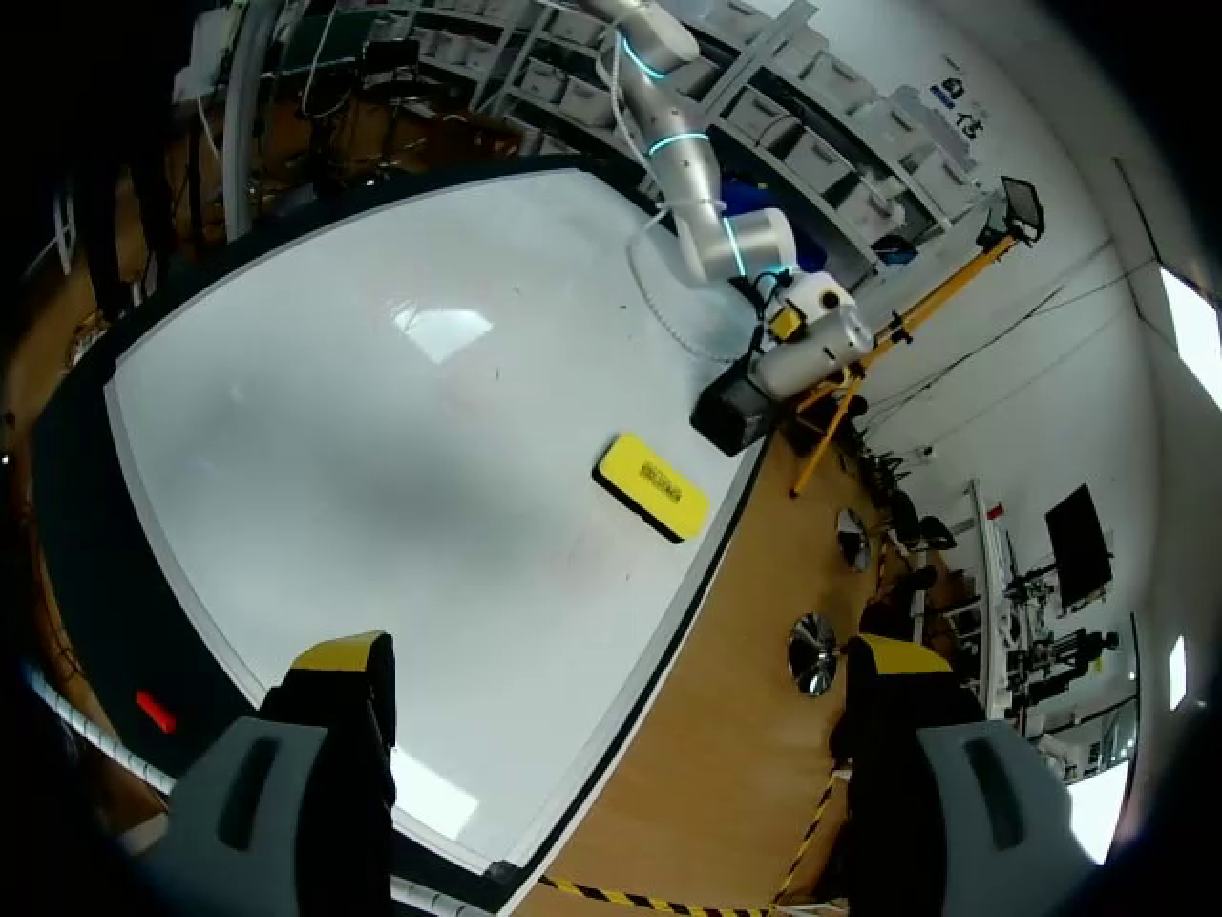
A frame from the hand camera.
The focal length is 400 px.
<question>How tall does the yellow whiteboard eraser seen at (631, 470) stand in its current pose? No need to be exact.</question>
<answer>approx. 27mm</answer>
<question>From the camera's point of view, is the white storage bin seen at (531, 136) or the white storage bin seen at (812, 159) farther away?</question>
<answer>the white storage bin seen at (531, 136)</answer>
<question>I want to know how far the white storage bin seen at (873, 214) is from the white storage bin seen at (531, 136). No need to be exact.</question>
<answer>approx. 1831mm</answer>
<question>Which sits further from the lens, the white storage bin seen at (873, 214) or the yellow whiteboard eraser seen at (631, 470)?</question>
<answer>the white storage bin</answer>
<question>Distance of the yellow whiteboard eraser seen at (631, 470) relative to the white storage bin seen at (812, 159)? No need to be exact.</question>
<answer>approx. 1818mm</answer>
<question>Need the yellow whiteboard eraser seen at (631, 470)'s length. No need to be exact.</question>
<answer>approx. 111mm</answer>
